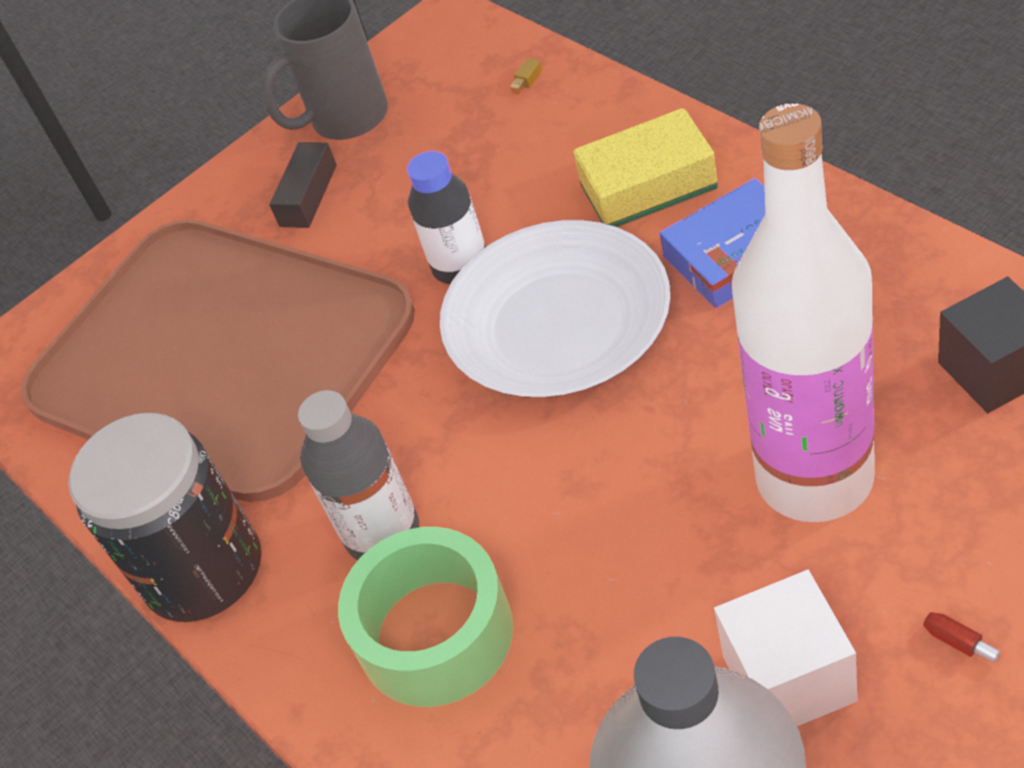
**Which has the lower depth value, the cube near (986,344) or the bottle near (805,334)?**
the bottle

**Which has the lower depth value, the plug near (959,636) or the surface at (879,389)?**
the plug near (959,636)

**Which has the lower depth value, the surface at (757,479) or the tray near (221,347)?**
the surface at (757,479)

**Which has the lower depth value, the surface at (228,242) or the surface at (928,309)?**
the surface at (928,309)

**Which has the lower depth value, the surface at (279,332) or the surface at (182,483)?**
the surface at (182,483)

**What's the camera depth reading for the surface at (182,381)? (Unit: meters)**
1.106 metres

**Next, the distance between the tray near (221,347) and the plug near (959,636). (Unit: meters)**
0.586 metres

